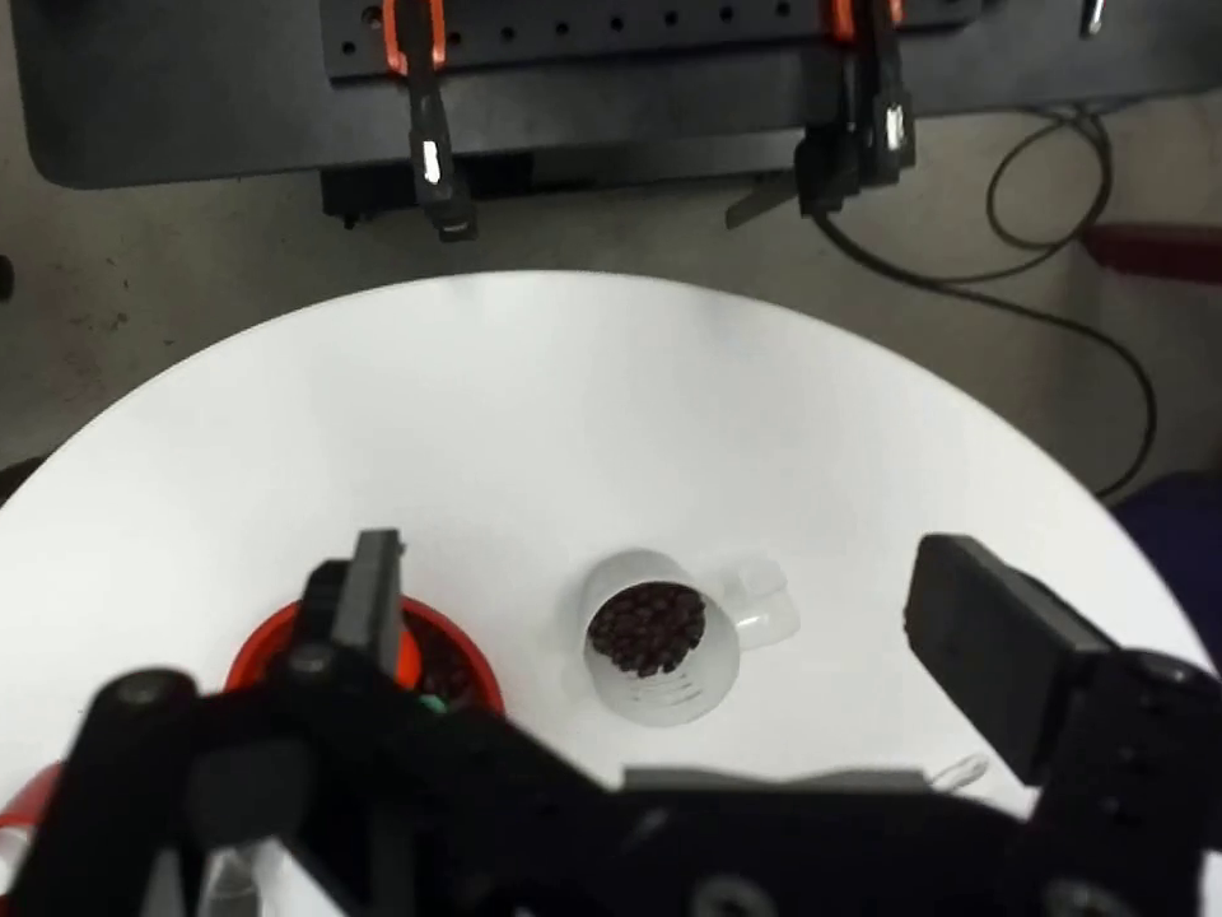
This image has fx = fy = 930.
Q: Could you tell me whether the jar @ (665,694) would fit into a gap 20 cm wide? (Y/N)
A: Y
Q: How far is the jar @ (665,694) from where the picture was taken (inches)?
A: Roughly 23.0 in.
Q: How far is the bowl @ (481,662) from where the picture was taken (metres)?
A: The depth is 0.545 m.
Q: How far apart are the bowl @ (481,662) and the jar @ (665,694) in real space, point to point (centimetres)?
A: About 12.4 cm.
